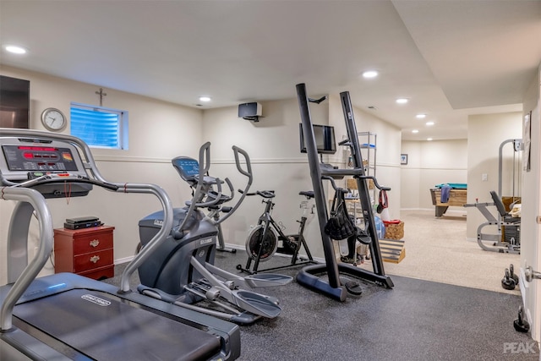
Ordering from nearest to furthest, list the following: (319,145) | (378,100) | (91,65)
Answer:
(91,65)
(319,145)
(378,100)

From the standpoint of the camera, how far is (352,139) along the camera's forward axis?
3.82 meters

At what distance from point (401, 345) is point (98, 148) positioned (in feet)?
13.2

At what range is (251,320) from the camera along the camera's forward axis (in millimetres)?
2727

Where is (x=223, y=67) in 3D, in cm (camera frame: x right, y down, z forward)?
(-49, -119, 352)

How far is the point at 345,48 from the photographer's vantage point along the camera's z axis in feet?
9.75

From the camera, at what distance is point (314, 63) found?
3.39m

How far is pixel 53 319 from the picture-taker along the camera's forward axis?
1959 millimetres

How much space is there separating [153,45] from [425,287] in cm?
370

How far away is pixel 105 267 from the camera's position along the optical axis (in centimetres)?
387

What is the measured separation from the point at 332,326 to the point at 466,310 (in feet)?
4.39

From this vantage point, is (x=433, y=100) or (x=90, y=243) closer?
(x=90, y=243)

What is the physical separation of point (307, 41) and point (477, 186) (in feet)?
15.9

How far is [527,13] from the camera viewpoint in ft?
6.38

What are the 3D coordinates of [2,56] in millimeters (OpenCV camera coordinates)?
(-2570, -1190, 3197)

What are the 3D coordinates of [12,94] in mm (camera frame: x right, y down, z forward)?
(-2617, -874, 3383)

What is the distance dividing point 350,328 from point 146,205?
11.3 feet

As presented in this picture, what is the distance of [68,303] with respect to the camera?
7.21 ft

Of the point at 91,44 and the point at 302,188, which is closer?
the point at 91,44

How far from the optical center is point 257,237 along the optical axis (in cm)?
419

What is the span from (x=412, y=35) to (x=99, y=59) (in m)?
2.85

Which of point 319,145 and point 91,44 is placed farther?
point 319,145

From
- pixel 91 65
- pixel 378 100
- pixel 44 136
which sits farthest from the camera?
pixel 378 100
